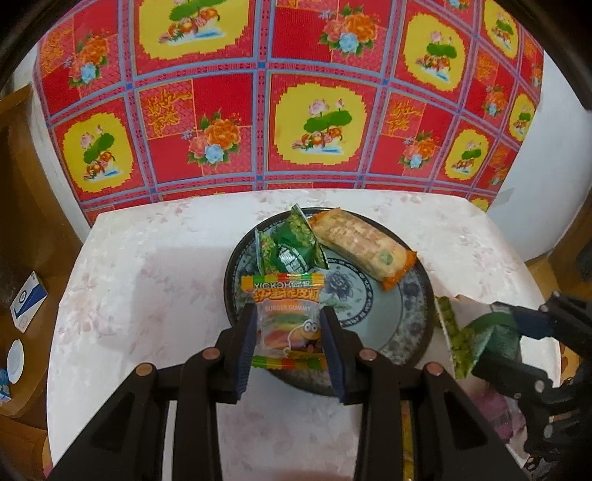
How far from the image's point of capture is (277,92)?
0.664 feet

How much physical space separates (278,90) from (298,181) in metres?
0.129

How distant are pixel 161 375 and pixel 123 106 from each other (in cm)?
27.1

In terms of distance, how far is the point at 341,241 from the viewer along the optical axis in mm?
194

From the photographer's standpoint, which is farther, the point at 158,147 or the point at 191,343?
the point at 158,147

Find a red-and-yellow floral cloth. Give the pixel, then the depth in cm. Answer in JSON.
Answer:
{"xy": [296, 111], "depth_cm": 22.3}

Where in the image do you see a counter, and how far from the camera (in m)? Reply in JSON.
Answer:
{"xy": [155, 281], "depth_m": 0.178}

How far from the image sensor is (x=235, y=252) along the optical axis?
0.182 m

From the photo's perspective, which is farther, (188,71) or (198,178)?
(198,178)

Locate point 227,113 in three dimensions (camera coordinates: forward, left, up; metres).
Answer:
(0.211, 0.065, 0.153)

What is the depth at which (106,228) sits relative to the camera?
21.6 centimetres

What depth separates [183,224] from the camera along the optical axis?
227 millimetres

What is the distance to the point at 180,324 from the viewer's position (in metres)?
0.156

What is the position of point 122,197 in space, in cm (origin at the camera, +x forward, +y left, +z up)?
(25.3, 23.2, 7.7)

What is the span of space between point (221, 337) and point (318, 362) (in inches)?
2.01

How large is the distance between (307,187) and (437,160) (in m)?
0.232

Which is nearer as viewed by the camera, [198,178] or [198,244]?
[198,244]

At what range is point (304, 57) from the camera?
0.173 metres

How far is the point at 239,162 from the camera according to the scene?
10.30 inches
